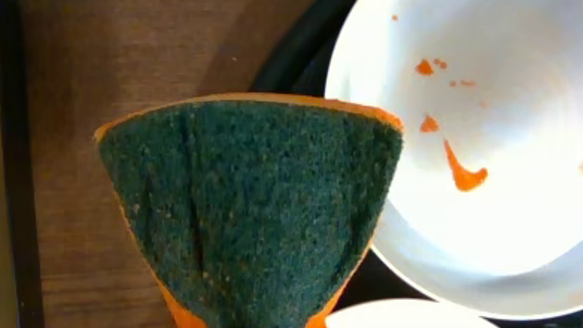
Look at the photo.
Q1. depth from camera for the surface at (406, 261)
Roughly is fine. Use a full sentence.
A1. The depth of the surface at (406, 261) is 9 inches.

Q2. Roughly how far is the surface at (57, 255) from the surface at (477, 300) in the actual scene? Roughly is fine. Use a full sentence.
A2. Between the surface at (57, 255) and the surface at (477, 300), the distance is 8 inches.

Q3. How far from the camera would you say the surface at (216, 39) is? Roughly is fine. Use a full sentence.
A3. In this image, the depth of the surface at (216, 39) is roughly 9 inches.

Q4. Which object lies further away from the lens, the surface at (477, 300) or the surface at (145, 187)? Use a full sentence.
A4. Comparing how far the surface at (477, 300) and the surface at (145, 187) are from the camera, the farther is the surface at (477, 300).

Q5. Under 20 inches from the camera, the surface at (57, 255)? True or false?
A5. true

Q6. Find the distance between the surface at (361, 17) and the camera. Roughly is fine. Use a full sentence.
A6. As far as I can tell, the surface at (361, 17) is 9 inches from the camera.

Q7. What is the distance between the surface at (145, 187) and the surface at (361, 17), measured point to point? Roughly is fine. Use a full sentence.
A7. The actual distance between the surface at (145, 187) and the surface at (361, 17) is close to 6 inches.

